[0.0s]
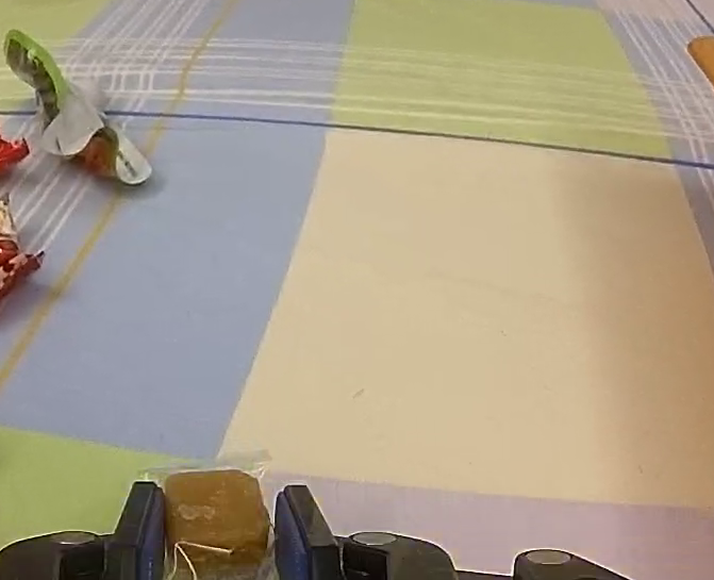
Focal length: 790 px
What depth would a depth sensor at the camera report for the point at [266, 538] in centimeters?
13.1

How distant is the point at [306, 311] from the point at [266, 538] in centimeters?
11.8

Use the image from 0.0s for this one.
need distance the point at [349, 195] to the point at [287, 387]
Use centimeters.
9.6

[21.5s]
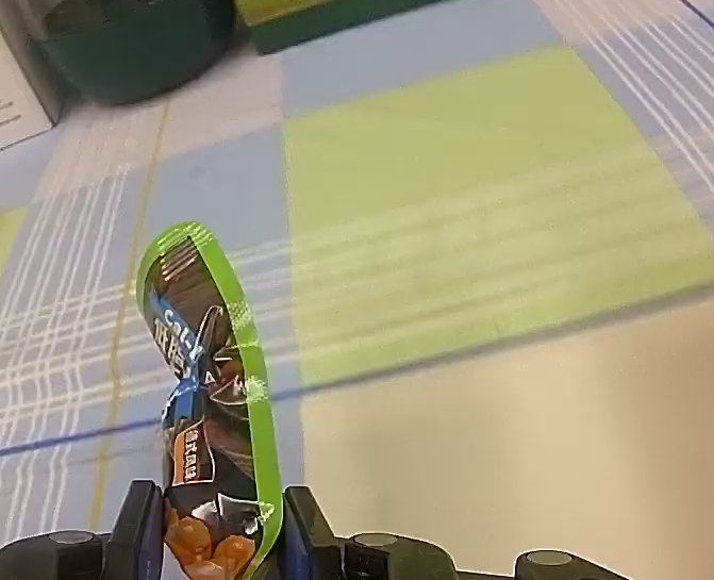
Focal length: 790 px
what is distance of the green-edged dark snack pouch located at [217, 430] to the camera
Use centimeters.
14.6

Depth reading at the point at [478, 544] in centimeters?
20.4

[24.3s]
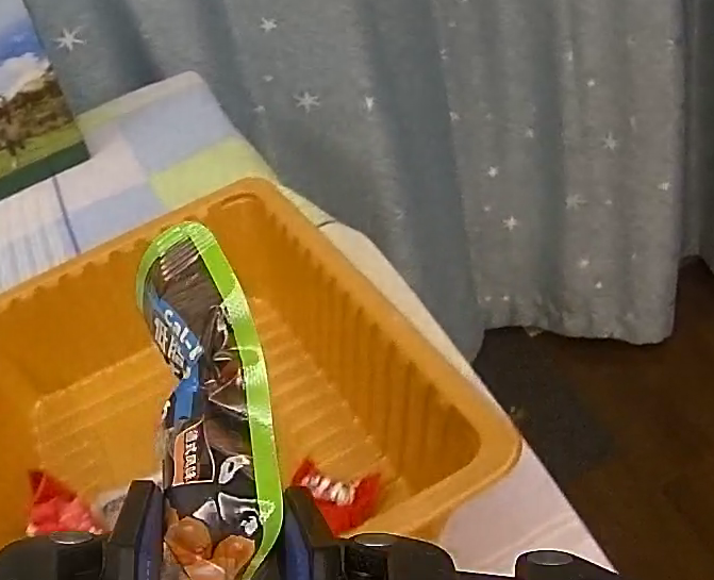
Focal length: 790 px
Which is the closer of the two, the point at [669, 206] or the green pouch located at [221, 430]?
green pouch located at [221, 430]

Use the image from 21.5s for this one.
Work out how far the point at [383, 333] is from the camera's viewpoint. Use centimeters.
26.9

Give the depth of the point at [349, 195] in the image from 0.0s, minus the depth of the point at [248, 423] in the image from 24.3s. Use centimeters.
14.9

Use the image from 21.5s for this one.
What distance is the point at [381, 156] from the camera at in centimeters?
34.6

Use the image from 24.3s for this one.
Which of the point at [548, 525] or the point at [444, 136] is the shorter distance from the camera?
point at [548, 525]

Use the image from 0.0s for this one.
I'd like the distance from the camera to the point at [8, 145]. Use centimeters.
28.7

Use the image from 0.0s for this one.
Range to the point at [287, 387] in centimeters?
21.9

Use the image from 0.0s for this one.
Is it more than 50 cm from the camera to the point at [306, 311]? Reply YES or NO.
NO

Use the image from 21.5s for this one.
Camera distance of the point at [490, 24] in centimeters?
40.9

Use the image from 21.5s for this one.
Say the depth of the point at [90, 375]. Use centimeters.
29.3

